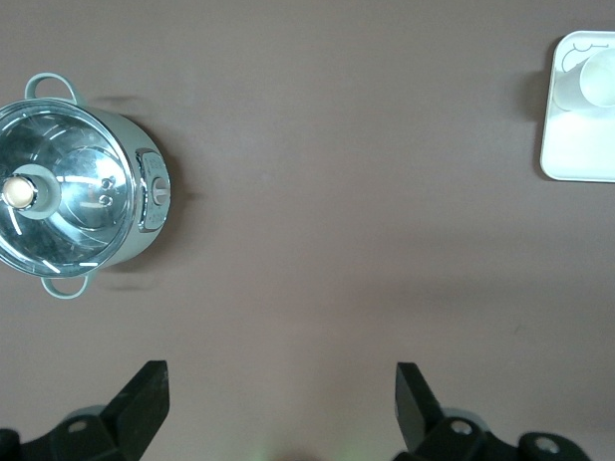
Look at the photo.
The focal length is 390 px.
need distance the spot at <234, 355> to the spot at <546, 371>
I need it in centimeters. 54.5cm
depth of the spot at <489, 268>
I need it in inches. 25.3in
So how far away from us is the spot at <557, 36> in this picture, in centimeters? 59.4cm
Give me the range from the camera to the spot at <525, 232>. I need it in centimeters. 63.3cm
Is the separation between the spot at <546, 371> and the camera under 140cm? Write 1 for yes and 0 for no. 1
